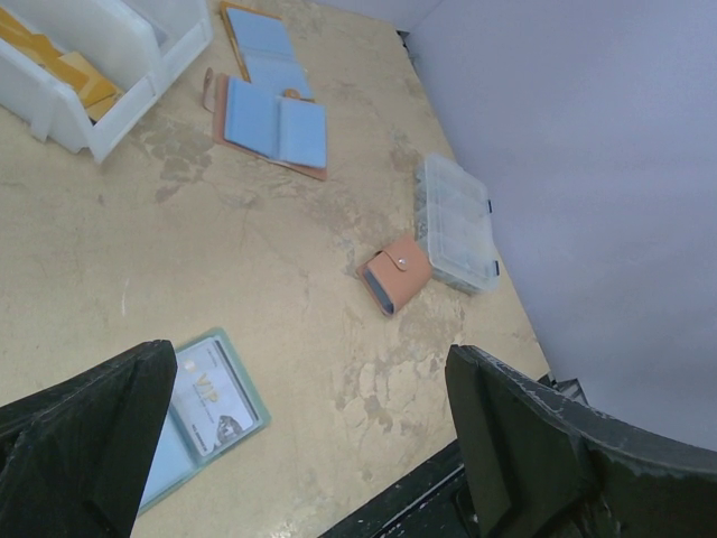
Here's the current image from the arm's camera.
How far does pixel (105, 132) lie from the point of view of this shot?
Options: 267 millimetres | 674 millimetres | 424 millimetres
424 millimetres

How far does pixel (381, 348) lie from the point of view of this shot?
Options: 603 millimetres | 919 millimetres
603 millimetres

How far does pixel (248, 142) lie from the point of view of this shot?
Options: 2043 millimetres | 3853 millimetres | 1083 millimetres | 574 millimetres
574 millimetres

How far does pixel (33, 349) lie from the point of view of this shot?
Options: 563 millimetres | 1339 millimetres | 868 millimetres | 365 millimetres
365 millimetres

